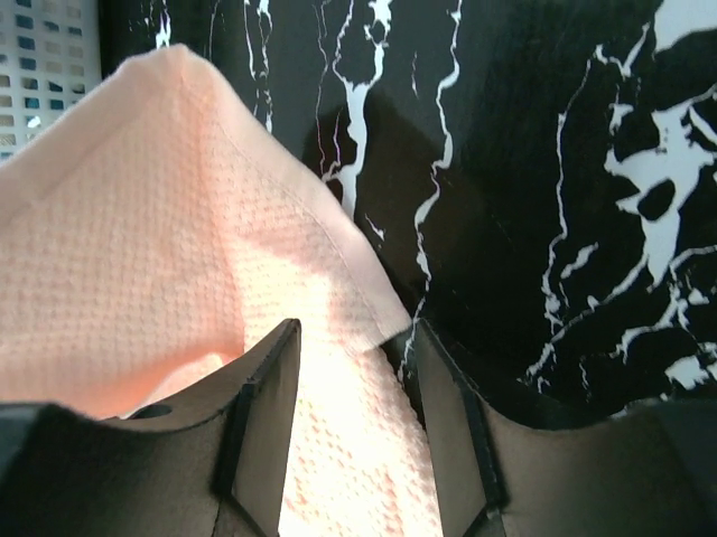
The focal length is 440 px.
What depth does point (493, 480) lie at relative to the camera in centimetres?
6.6

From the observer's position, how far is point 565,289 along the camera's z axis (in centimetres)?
11.9

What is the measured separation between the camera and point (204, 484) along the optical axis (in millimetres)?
61

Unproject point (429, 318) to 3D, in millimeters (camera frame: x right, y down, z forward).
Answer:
(23, 15, 151)

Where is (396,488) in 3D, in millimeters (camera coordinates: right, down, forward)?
(12, 81, 164)

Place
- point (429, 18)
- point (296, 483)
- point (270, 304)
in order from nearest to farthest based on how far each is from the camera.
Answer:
1. point (429, 18)
2. point (270, 304)
3. point (296, 483)

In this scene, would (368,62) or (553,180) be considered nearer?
(553,180)

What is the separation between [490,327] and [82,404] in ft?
0.420

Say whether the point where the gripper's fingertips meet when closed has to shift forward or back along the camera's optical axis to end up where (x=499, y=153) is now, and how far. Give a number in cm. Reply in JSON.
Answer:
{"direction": "back", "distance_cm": 2.4}

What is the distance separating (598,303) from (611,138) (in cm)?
4.2

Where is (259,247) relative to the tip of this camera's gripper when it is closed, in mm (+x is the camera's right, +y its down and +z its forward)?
(-35, -28, 5)

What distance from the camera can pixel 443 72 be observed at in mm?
132

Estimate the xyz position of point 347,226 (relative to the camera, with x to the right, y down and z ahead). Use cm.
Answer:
(-0.5, -1.6, 15.4)

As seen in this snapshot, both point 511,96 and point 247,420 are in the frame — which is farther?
point 511,96

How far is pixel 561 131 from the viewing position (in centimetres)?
11.3

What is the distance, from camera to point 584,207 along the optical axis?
113 millimetres

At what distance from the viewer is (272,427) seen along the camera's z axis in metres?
0.103

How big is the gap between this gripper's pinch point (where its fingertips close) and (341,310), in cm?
0.9

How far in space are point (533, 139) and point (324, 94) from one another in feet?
0.274

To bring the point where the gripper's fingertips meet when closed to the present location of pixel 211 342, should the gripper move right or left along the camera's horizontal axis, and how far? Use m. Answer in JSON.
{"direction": "left", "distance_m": 0.054}

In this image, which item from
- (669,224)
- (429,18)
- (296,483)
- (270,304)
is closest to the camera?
(669,224)

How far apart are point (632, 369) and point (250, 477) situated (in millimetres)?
96

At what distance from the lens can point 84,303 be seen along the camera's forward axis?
0.132m

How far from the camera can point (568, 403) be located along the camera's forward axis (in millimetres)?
124

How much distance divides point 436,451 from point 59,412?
0.096 metres

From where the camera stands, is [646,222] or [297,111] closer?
[646,222]

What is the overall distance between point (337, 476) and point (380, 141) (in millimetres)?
132
